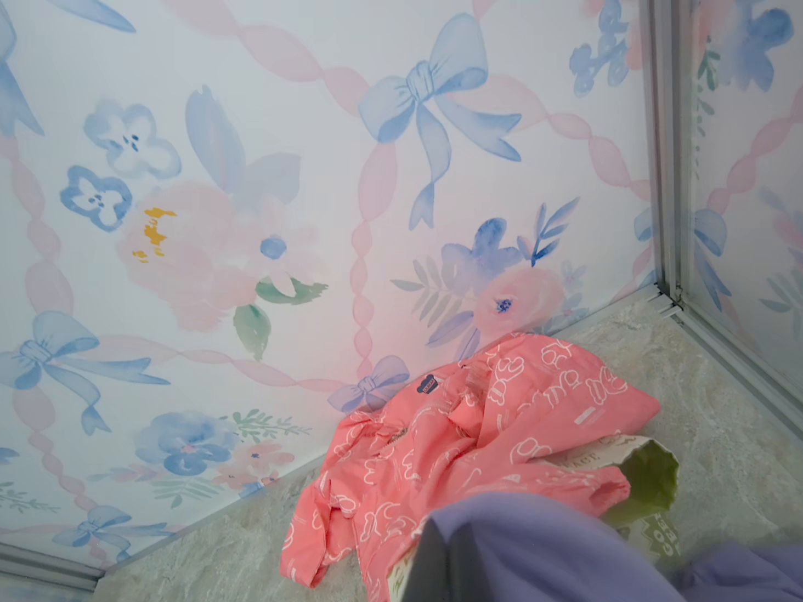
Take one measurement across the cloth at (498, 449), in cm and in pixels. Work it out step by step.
Physical size ≈ 49.8 cm
Edge pixels: (285, 577), (619, 378)
Size in the image = sqrt((619 - 285)^2 + (577 - 378)^2) = 389 px
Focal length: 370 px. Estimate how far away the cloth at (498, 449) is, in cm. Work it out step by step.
Distance from the camera = focal length * physical size / size in the image = 370 * 49.8 / 389 = 47.4 cm
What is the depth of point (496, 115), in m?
0.411
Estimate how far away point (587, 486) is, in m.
0.288
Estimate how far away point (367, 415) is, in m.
0.588
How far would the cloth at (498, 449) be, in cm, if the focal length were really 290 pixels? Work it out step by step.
Distance from the camera = focal length * physical size / size in the image = 290 * 49.8 / 389 = 37.1 cm
